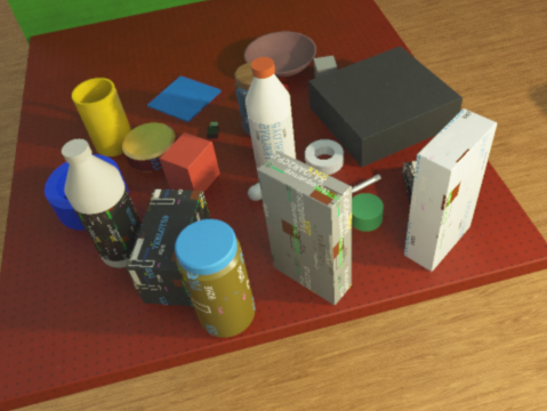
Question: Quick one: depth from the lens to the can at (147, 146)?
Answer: The depth is 34.1 in.

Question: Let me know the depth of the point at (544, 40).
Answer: It's about 82.9 in away.

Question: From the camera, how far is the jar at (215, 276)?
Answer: It's roughly 22.8 in from the lens.

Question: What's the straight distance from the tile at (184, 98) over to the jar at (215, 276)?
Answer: The distance is about 19.5 in.

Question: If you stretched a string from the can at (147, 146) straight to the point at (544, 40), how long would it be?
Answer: The distance is about 72.0 in.

